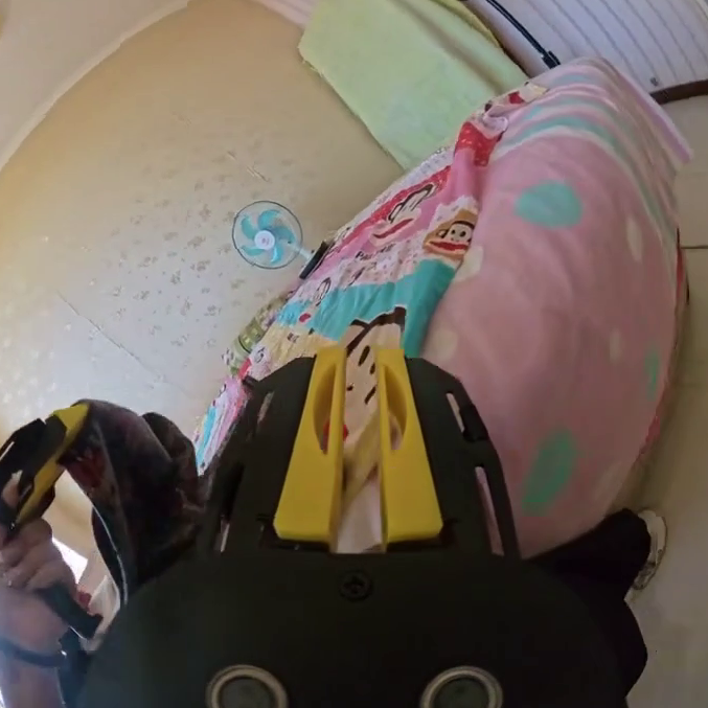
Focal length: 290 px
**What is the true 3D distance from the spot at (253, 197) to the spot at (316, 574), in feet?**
about 6.7 feet

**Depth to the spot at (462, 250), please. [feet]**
about 0.9 feet

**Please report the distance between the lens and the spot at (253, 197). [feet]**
about 5.5 feet

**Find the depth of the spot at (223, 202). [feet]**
about 5.3 feet

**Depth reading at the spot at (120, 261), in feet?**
about 4.7 feet

